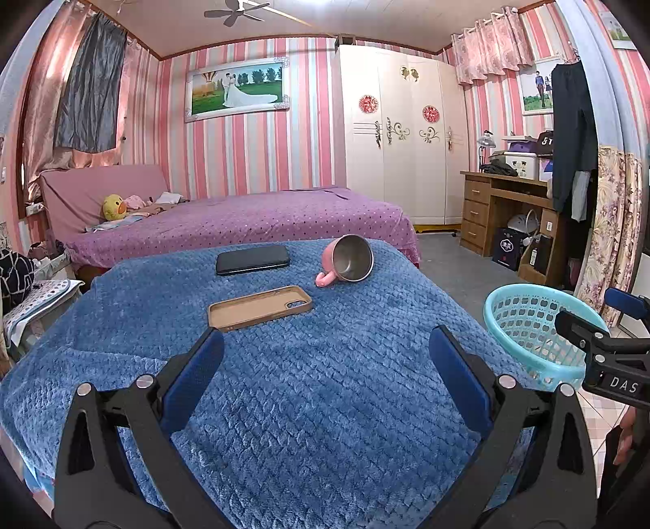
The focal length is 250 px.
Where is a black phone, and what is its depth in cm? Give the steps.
Location: (252, 261)
Edges: (215, 264), (289, 254)
Size in the image = sqrt((289 - 215)^2 + (264 - 254)^2) = 75 px
Physical size ≈ 15.4 cm
Depth = focal length * physical size / size in the image = 250 * 15.4 / 75 = 51.3 cm
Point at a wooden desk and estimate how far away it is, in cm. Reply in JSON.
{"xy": [508, 208], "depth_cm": 174.7}
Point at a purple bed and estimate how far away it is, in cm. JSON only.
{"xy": [244, 220], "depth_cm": 114.6}
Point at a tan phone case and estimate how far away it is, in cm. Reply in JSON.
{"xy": [260, 307], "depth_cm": 35.3}
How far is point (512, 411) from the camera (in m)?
0.046
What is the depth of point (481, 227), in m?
1.924
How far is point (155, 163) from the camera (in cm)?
256.1
